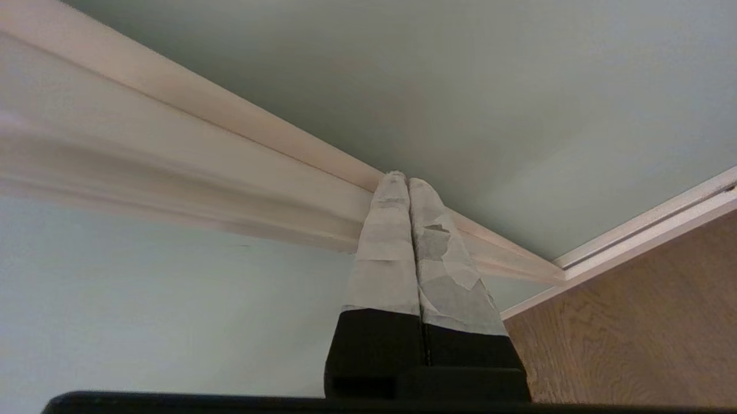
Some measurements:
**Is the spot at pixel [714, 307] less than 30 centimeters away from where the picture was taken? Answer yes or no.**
no

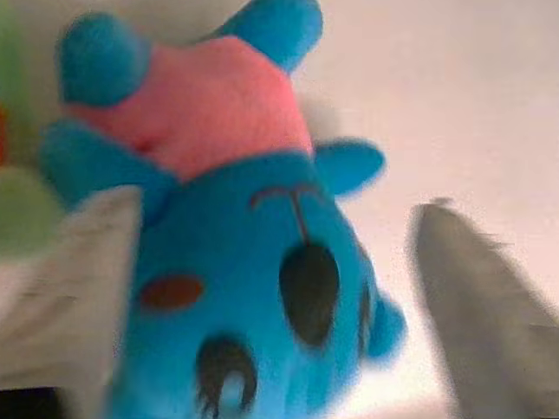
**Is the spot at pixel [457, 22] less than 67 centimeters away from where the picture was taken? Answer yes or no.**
yes

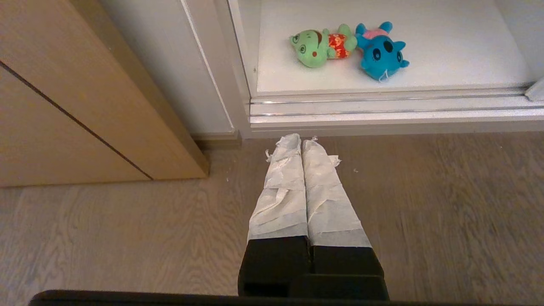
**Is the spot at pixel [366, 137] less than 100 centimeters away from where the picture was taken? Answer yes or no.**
yes

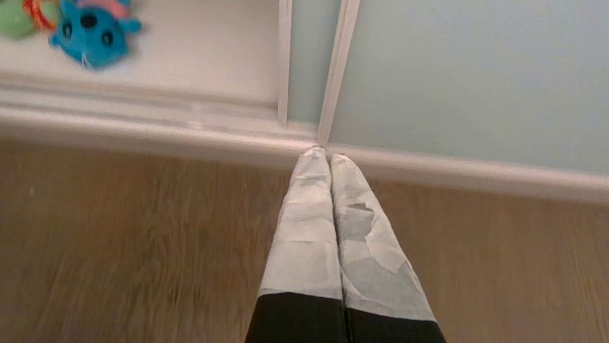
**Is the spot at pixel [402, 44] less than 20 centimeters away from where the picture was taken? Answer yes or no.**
no

